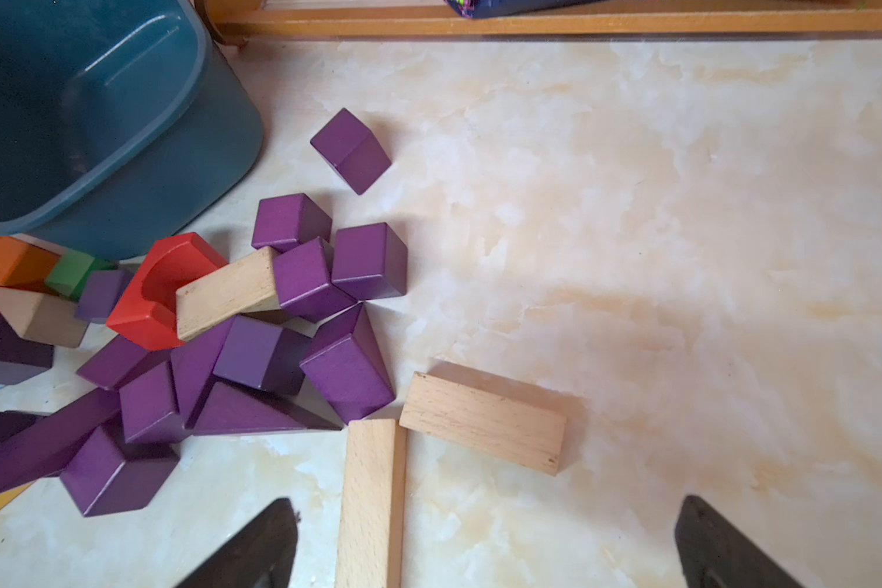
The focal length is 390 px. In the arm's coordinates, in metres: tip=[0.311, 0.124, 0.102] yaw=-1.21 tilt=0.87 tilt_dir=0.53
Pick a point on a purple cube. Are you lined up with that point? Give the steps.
Purple cube: at (294, 221)
Spot straight below the gripper: (522, 499)
Offset right in the picture: about -0.119 m
Offset up in the picture: about 0.128 m
Picture right, in the arm's axes = (cos(yaw), sin(yaw)) = (cos(-1.21), sin(-1.21)) = (0.353, -0.936)
Picture up, in the arm's axes = (-sin(yaw), cos(yaw)) = (0.936, 0.353)
Move = offset right * picture right + offset up * picture up = -0.119 * (0.353, -0.936) + 0.128 * (0.936, 0.353) = (0.078, 0.157) m
Target = tip + move = (0.311, 0.124) + (0.078, 0.157) = (0.389, 0.281) m
Distance to move = sqrt(0.078^2 + 0.157^2) = 0.175 m
Lined up (within 0.02 m)? 0.175 >= 0.02, so no
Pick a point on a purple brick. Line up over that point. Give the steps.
Purple brick: at (345, 143)
Spot straight below the gripper: (522, 499)
Offset right in the picture: about -0.094 m
Offset up in the picture: about 0.173 m
Picture right, in the arm's axes = (cos(yaw), sin(yaw)) = (cos(-1.21), sin(-1.21)) = (0.353, -0.936)
Picture up, in the arm's axes = (-sin(yaw), cos(yaw)) = (0.936, 0.353)
Move = offset right * picture right + offset up * picture up = -0.094 * (0.353, -0.936) + 0.173 * (0.936, 0.353) = (0.129, 0.149) m
Target = tip + move = (0.311, 0.124) + (0.129, 0.149) = (0.440, 0.273) m
Distance to move = sqrt(0.129^2 + 0.149^2) = 0.197 m
Lined up already (within 0.02 m)? 0.197 >= 0.02, so no
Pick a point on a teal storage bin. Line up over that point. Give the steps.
Teal storage bin: at (107, 121)
Spot straight below the gripper: (522, 499)
Offset right in the picture: about -0.337 m
Offset up in the picture: about 0.257 m
Picture right, in the arm's axes = (cos(yaw), sin(yaw)) = (cos(-1.21), sin(-1.21)) = (0.353, -0.936)
Picture up, in the arm's axes = (-sin(yaw), cos(yaw)) = (0.936, 0.353)
Move = offset right * picture right + offset up * picture up = -0.337 * (0.353, -0.936) + 0.257 * (0.936, 0.353) = (0.122, 0.406) m
Target = tip + move = (0.311, 0.124) + (0.122, 0.406) = (0.433, 0.530) m
Distance to move = sqrt(0.122^2 + 0.406^2) = 0.424 m
Lined up already (within 0.02 m)? 0.424 >= 0.02, so no
